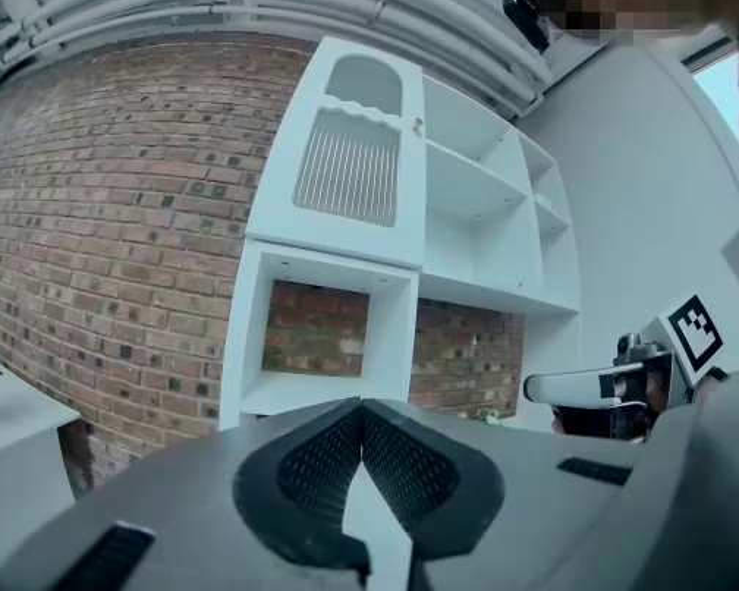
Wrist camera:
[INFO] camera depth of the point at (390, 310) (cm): 46.3
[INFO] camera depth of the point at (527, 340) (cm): 82.4
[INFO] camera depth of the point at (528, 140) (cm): 65.6
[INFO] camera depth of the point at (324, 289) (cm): 66.2
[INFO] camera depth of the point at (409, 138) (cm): 42.2
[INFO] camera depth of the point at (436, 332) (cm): 78.6
